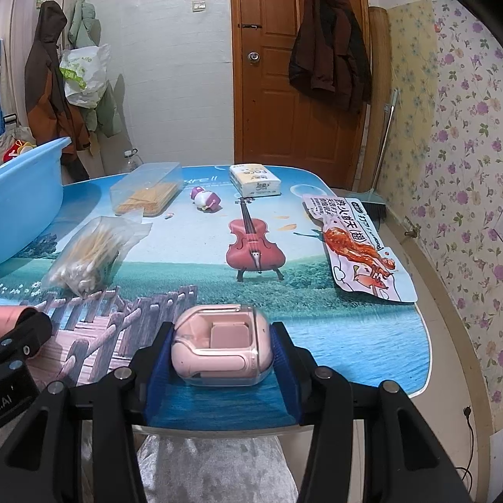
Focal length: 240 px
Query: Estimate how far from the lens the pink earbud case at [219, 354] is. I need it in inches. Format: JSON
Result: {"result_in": 3.8}
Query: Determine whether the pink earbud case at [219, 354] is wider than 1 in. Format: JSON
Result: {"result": true}
